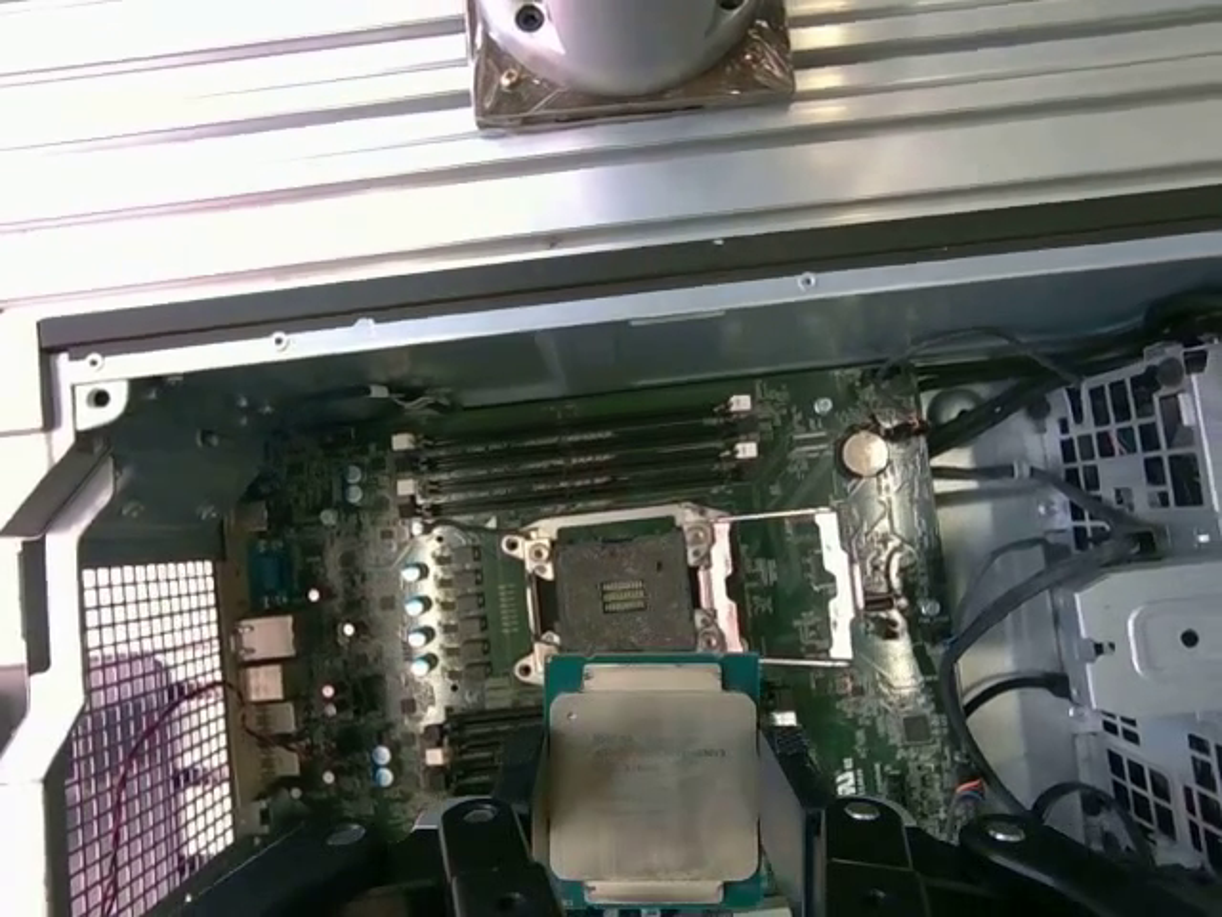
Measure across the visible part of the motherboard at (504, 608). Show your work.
Real size: about 29.8 cm
Endpoints: (252, 614), (941, 600)
Size in pixels = sqrt((941 - 252)^2 + (614 - 600)^2) = 689 px
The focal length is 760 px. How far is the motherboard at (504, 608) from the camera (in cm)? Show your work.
Distance = focal length * real size / size in pixels = 760 * 29.8 / 689 = 32.9 cm
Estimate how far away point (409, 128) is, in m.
0.383
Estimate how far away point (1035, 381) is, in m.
0.343
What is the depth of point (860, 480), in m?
0.338
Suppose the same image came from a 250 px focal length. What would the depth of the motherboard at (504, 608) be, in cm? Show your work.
Distance = focal length * real size / size in pixels = 250 * 29.8 / 689 = 10.8 cm
